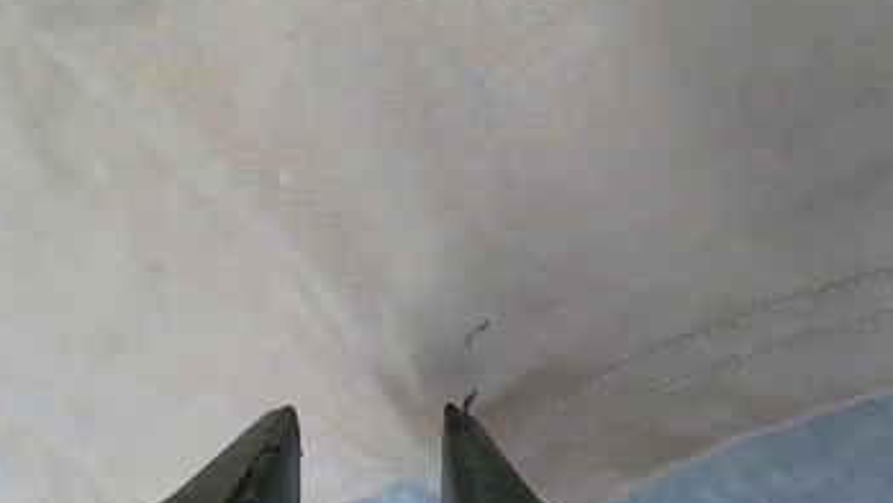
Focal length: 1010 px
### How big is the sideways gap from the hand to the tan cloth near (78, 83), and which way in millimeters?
47 millimeters to the left.

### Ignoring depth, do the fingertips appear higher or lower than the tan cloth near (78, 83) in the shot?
Lower.

